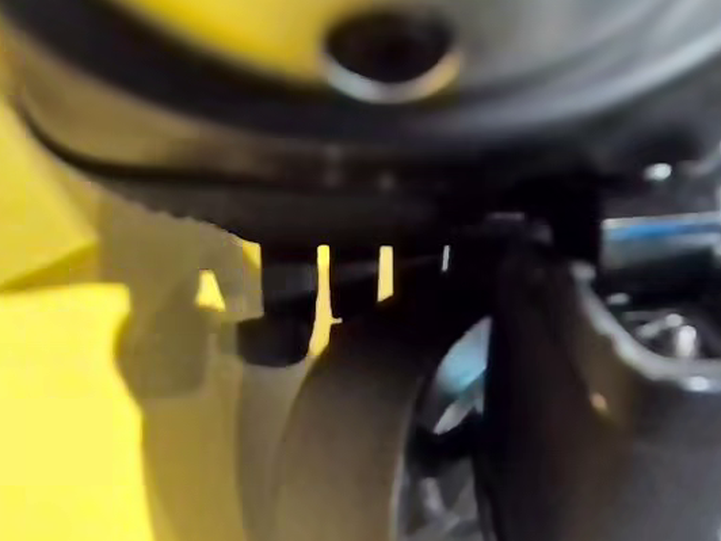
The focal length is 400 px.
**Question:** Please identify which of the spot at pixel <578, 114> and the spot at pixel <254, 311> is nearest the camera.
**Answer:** The spot at pixel <578, 114>, I think.

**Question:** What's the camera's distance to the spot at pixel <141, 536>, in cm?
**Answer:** Close to 8.7 cm.

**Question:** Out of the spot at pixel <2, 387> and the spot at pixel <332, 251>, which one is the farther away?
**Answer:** I think the spot at pixel <332, 251>.

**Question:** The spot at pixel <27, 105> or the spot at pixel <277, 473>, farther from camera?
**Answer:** The spot at pixel <277, 473> is more distant.

